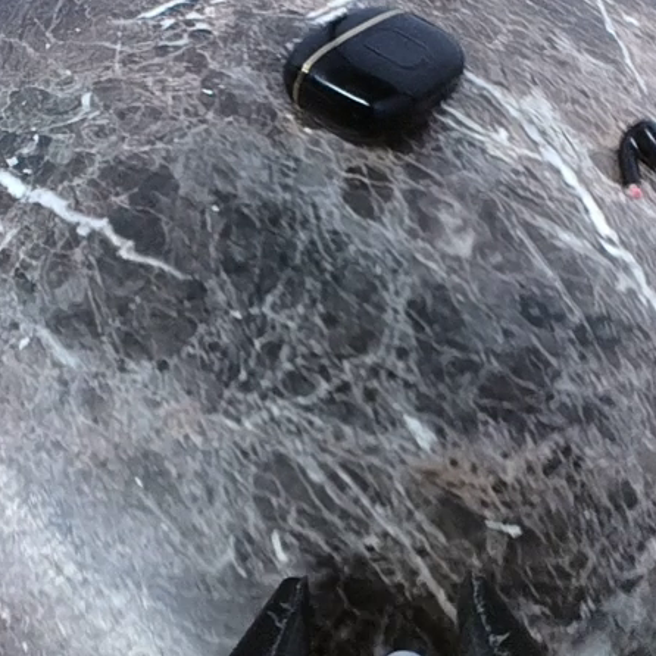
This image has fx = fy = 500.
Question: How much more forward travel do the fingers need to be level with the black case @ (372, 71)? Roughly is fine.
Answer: Estimated 3 inches.

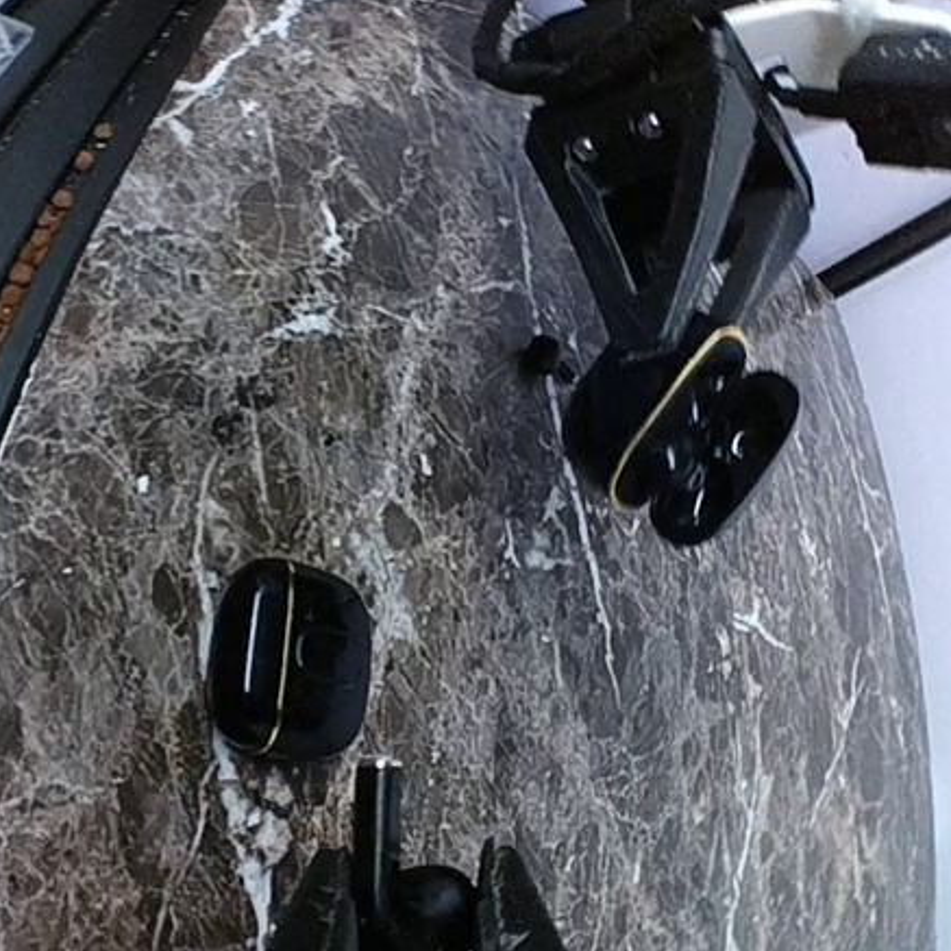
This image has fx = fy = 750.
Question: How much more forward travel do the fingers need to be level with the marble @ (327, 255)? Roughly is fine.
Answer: Estimated 9 inches.

